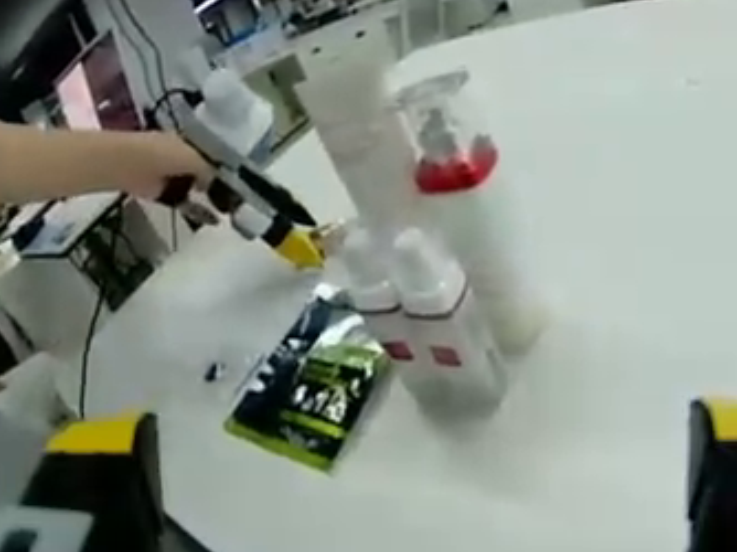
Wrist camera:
Of the spot at pixel (521, 40) and the spot at pixel (144, 480), the one farther from the camera is the spot at pixel (521, 40).
The real-world distance between the spot at pixel (698, 356) and the spot at pixel (621, 171) is approximately 8 inches.
The vector from the spot at pixel (554, 239) to the spot at pixel (521, 40) has a length of 28 inches.
Measured from the camera, the spot at pixel (554, 239) is 13 inches away.
